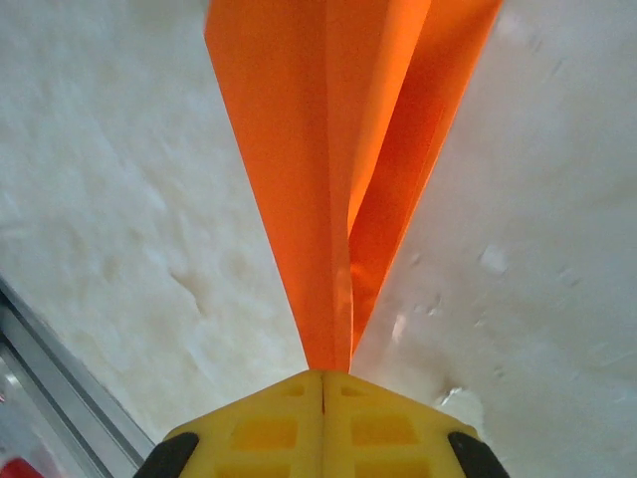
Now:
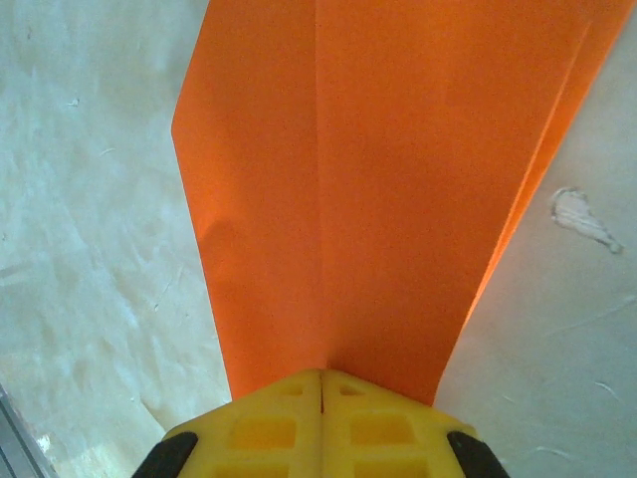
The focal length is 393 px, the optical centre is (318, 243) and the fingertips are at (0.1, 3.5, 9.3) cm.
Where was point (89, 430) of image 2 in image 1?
[116, 318]
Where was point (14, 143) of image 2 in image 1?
[40, 74]
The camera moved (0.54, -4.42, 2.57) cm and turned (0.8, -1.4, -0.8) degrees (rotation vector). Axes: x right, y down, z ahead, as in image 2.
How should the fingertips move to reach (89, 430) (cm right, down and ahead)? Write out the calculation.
In image 1: (116, 318)
Lens distortion: small
With the camera's turn undone = (116, 318) rotated by (-0.8, 1.4, 0.8) degrees = (126, 320)
Disparity in y = 320 - 430 = -110 px
Pixels from centre = 320 - 243 = 77 px
Depth = (focal length * move down - pixels from centre * move ahead) / disparity = (393 * (-4.42) - 77 * 2.57) / (-110) = (-1737.06 - 197.89) / (-110) = -1934.95 / (-110) = 17.6 cm
Right of the camera ≈ -10.4 cm
Down from the camera ≈ 8.5 cm
Offset = (right, down, depth) - fingertips = (-10.4, 8.5, 17.6) - (0.1, 3.5, 9.3) = (-10.5, 5.0, 8.3) cm
Between the fingers? no
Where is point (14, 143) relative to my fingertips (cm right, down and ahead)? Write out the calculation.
In image 1: (40, 74)
Lens distortion: small
With the camera's turn undone = (40, 74) rotated by (-0.8, 1.4, 0.8) degrees = (58, 79)
Disparity in y = 79 - 143 = -64 px
Pixels from centre = 79 - 243 = -164 px
Depth = (focal length * move down - pixels from centre * move ahead) / disparity = (393 * (-4.42) - (-164) * 2.57) / (-64) = (-1737.06 - (-421.48)) / (-64) = -1315.58 / (-64) = 20.6 cm
Right of the camera ≈ -16.2 cm
Down from the camera ≈ -5.3 cm
Offset = (right, down, depth) - fingertips = (-16.2, -5.3, 20.6) - (0.1, 3.5, 9.3) = (-16.3, -8.8, 11.3) cm
Between the fingers? no
